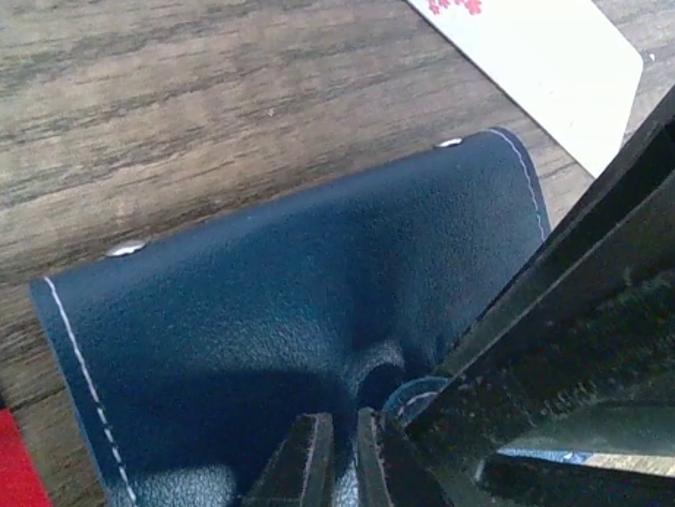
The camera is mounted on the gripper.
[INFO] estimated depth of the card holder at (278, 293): 0.10 meters
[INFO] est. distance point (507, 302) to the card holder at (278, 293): 0.04 meters
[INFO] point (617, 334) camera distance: 0.06 meters
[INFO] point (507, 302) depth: 0.10 meters
